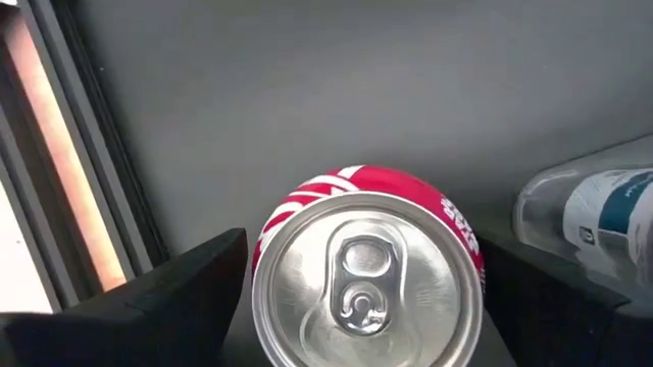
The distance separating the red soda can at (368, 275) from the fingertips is 0.023 meters.
